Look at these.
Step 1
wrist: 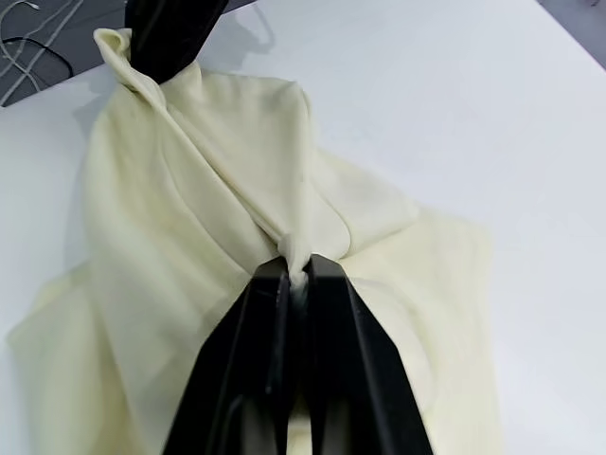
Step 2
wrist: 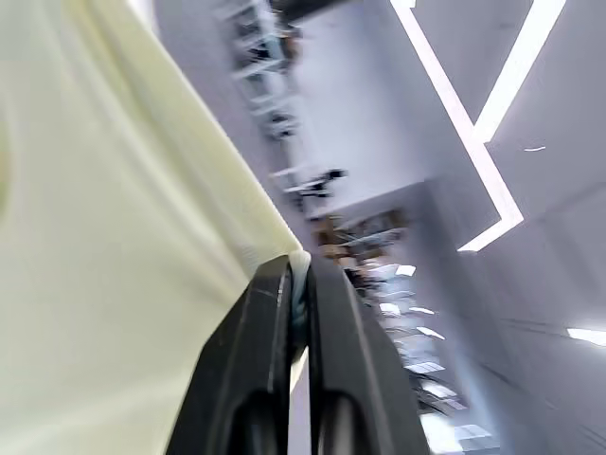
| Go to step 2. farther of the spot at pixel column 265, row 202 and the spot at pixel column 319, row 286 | spot at pixel column 265, row 202 |
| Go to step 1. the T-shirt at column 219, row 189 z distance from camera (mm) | 118 |
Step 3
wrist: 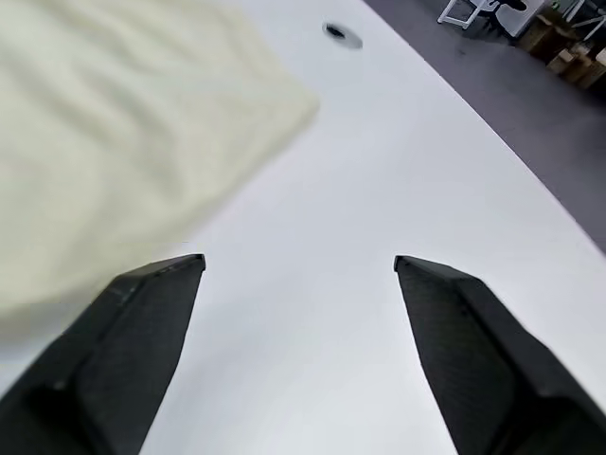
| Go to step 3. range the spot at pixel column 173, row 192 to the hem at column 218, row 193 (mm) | 25 |
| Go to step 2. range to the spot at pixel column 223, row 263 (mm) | 105 |
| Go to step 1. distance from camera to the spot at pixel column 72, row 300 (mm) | 105 |
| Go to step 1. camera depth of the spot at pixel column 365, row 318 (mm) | 67 |
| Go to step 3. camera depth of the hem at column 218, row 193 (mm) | 177 |
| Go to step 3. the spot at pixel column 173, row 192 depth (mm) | 167 |
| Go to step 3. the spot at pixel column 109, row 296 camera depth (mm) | 63 |
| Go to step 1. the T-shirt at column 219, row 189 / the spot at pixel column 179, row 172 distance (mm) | 21 |
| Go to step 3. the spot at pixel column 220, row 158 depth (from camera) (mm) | 191 |
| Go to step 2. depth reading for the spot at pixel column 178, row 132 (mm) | 110 |
